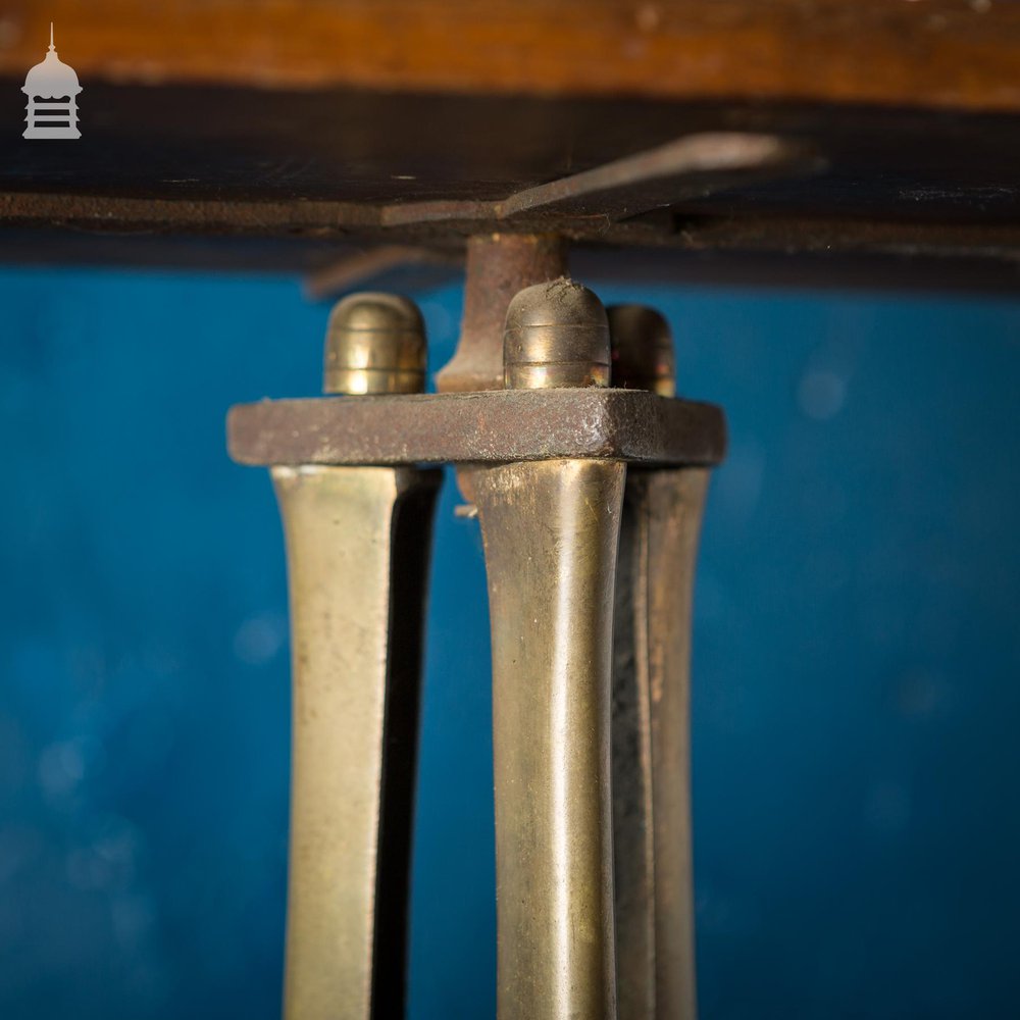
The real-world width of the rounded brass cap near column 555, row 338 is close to 2.1cm.
